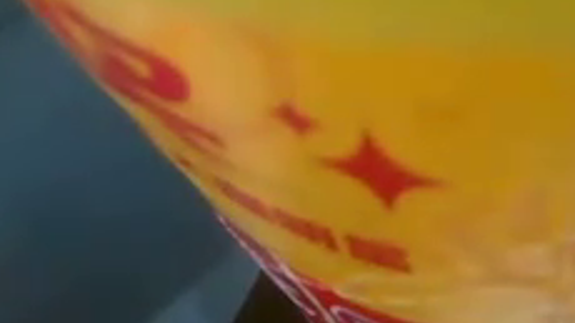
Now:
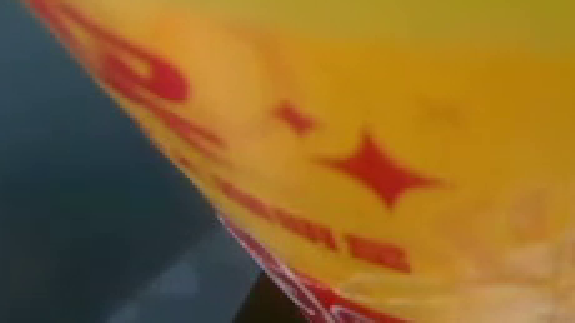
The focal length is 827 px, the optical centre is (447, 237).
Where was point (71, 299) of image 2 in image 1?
out of view
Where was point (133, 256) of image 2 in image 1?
[140, 295]
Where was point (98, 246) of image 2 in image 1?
[108, 287]
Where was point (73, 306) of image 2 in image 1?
out of view
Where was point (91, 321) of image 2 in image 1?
out of view
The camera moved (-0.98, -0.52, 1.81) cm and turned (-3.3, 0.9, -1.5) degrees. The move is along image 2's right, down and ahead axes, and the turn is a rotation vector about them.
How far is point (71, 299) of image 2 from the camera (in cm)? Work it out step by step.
Match in image 1: out of view, so can't triangulate
Depth by eye ≈ 26.0 cm
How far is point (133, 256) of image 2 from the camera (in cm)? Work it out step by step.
Match in image 1: (140, 295)
Lens distortion: small
Corrected for the turn = (140, 295) rotated by (3.3, -0.9, 1.5) degrees = (125, 239)
Disparity in y = 239 - 256 = -17 px
Pixels from centre = 239 - 237 = 2 px
Depth = (focal length × move down - pixels from centre × move ahead) / disparity = (827 × (-0.52) - 2 × 1.81) / (-17) = (-430.04 - 3.62) / (-17) = -433.66 / (-17) = 25.5 cm
